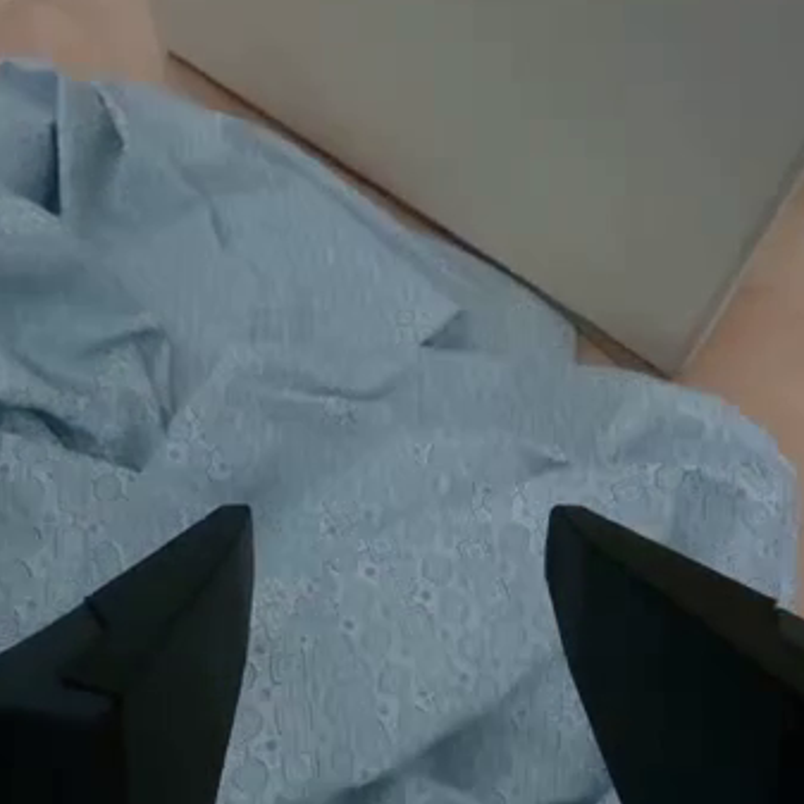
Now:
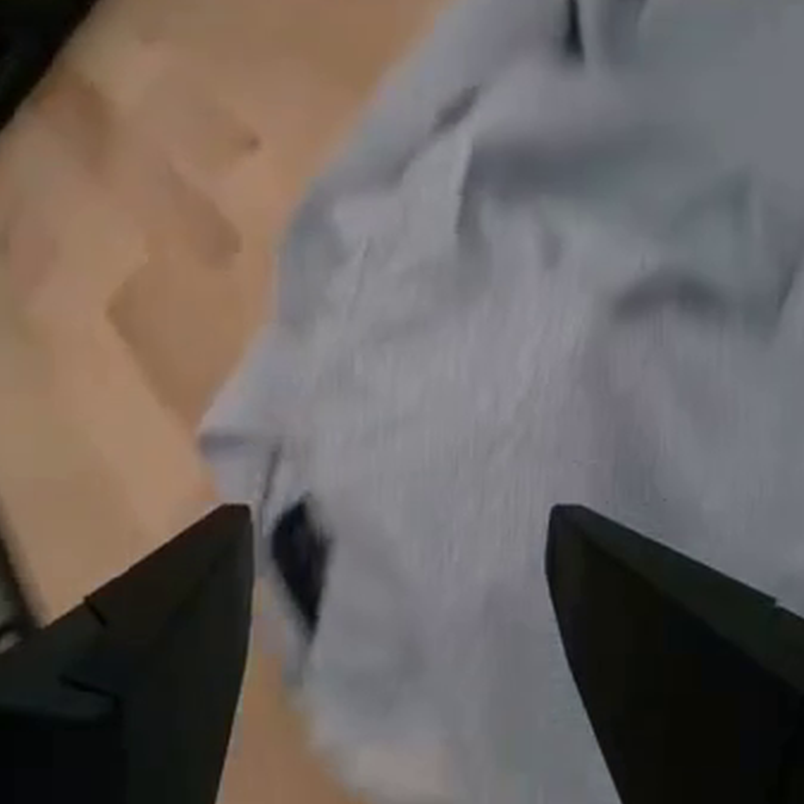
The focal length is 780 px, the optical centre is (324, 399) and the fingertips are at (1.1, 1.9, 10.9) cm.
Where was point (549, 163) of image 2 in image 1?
out of view
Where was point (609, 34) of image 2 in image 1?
[90, 184]
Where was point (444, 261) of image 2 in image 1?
out of view
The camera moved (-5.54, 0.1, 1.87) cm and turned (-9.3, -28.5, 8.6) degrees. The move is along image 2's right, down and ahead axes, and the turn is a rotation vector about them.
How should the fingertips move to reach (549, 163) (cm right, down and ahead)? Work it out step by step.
Match in image 1: out of view, so can't triangulate
Depth ≈ 20.6 cm
Right of the camera = (x - centre x) · depth / focal length = (549 - 324) · 20.6 / 780 = 5.9 cm
Down from the camera = (y - centre y) · depth / focal length = (163 - 399) · 20.6 / 780 = -6.2 cm
From the fingertips = (right, down, depth) - fingertips = (5.9, -6.2, 20.6) - (1.1, 1.9, 10.9) = (4.8, -8.1, 9.7) cm
Between the fingers? no
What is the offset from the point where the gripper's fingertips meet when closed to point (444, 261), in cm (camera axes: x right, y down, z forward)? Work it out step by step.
Match in image 1: out of view, so can't triangulate
Depth ≈ 20.0 cm
Right of the camera = (x - centre x) · depth / focal length = (444 - 324) · 20.0 / 780 = 3.1 cm
Down from the camera = (y - centre y) · depth / focal length = (261 - 399) · 20.0 / 780 = -3.5 cm
From the fingertips = (right, down, depth) - fingertips = (3.1, -3.5, 20.0) - (1.1, 1.9, 10.9) = (2.0, -5.4, 9.1) cm
Between the fingers? no
